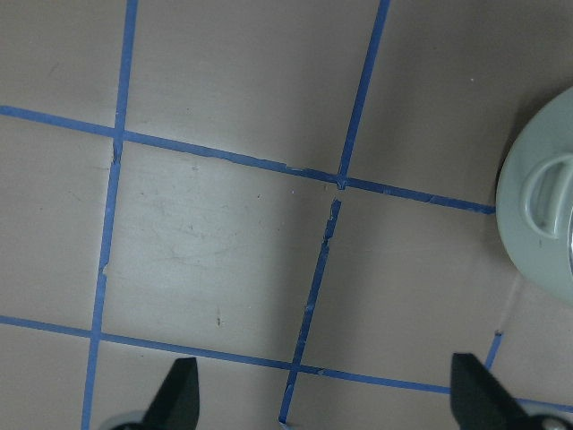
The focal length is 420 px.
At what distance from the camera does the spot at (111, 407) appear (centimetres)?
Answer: Approx. 51.0 centimetres.
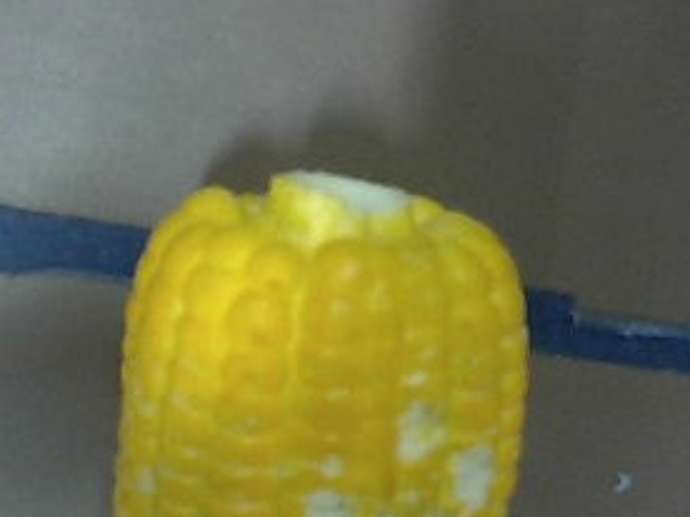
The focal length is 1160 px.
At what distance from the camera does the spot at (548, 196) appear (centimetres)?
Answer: Approx. 17.3 centimetres.
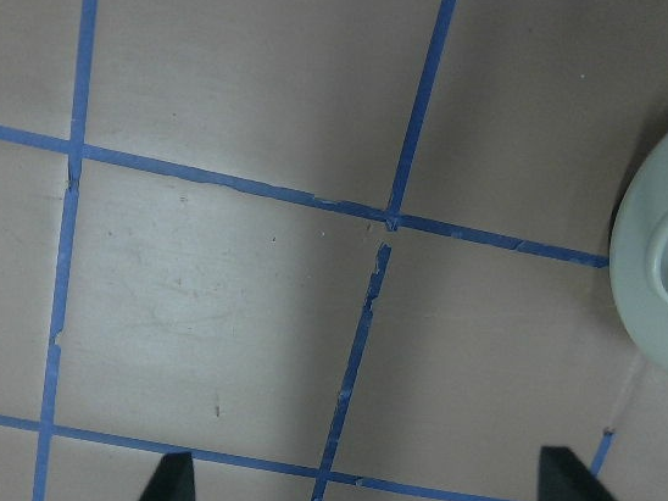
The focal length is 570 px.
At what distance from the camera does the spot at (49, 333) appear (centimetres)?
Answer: Approx. 44.2 centimetres.
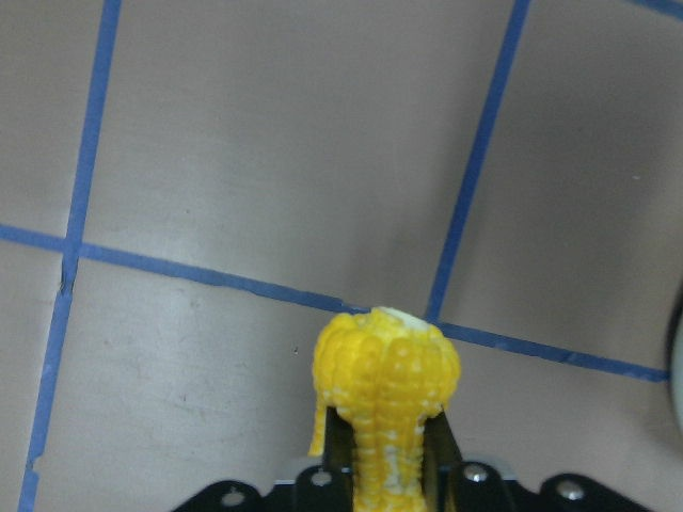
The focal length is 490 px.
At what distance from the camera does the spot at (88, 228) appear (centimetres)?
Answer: Approx. 34.9 centimetres.
